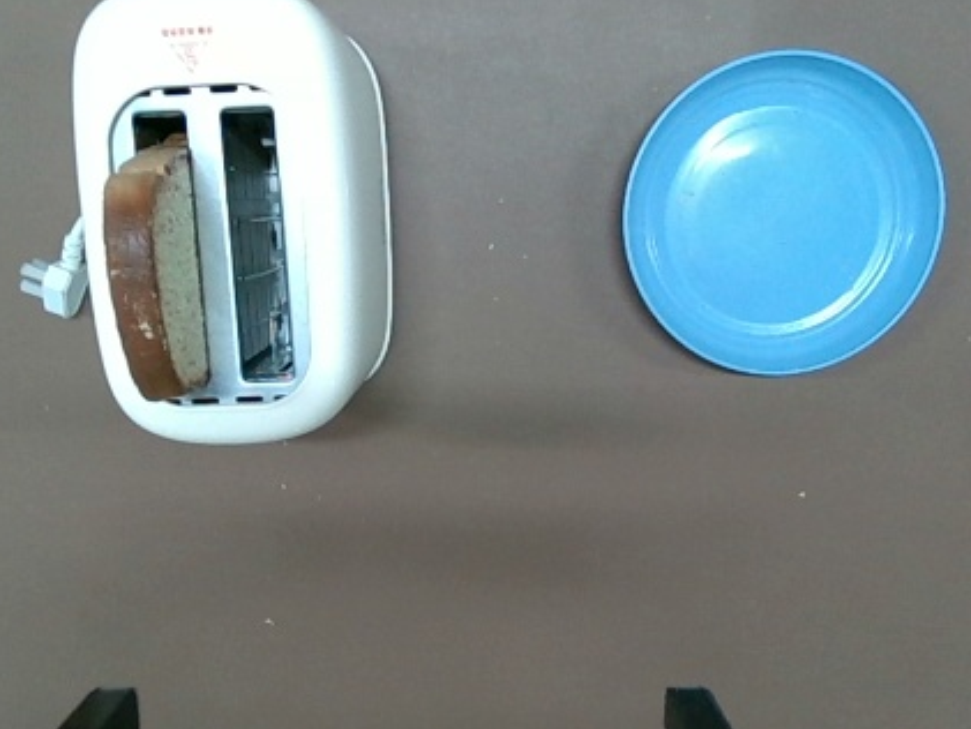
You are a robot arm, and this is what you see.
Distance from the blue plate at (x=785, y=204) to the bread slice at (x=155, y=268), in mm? 392
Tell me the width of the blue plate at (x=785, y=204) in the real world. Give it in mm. 196
